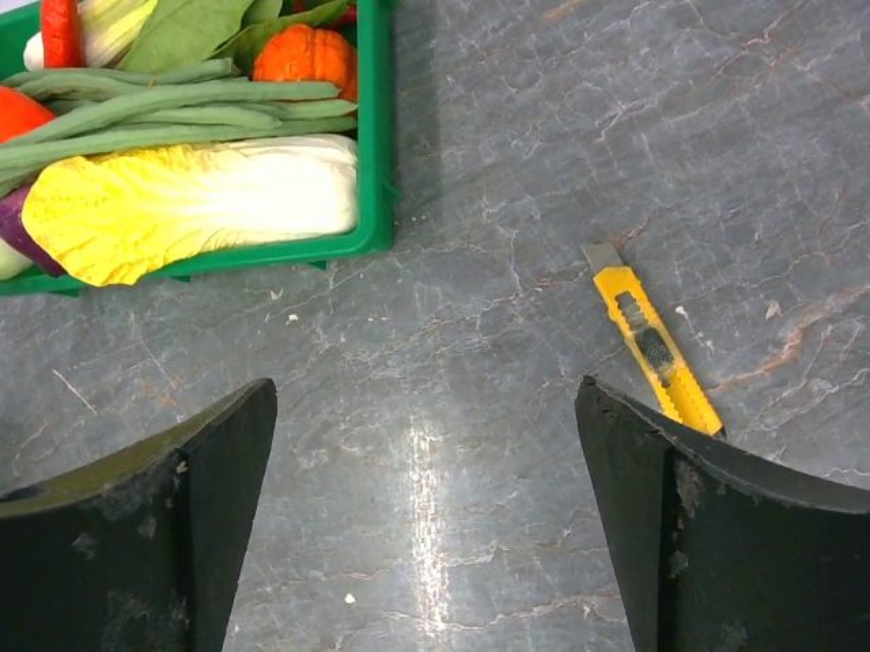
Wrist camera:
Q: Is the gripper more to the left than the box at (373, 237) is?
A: nope
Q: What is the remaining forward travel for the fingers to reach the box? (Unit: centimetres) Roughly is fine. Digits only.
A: 16
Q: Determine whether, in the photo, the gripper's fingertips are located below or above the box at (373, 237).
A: below
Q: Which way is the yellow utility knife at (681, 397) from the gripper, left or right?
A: right
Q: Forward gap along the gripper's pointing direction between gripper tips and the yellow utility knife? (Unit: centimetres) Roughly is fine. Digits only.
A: 8
